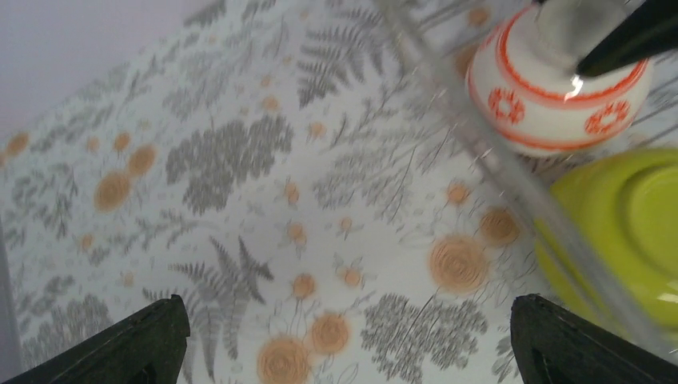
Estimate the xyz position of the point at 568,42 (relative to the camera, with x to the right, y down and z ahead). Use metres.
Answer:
(0.128, -0.083, 0.192)

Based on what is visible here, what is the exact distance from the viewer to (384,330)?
0.802 feet

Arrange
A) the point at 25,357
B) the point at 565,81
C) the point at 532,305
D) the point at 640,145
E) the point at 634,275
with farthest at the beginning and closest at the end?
1. the point at 25,357
2. the point at 640,145
3. the point at 565,81
4. the point at 634,275
5. the point at 532,305

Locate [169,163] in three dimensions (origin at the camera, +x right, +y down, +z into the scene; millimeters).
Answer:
(-165, -27, 334)

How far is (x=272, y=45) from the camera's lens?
35.8 cm

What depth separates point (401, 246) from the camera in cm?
26.1

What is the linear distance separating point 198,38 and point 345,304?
0.328m

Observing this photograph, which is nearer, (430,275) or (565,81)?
(565,81)

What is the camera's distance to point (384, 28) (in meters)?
0.335

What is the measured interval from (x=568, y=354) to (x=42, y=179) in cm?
46.8

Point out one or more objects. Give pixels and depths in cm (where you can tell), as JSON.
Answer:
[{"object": "upturned yellow-green bowl", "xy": [632, 232], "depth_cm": 16.4}, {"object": "wire dish rack", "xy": [472, 151]}]

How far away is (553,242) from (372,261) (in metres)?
0.120

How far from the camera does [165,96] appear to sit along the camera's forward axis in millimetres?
365

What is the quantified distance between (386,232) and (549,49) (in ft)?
0.517

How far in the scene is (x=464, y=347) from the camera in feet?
0.755

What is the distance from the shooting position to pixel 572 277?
188 millimetres

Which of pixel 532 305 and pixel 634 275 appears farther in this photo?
pixel 634 275

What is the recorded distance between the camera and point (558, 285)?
0.200 m
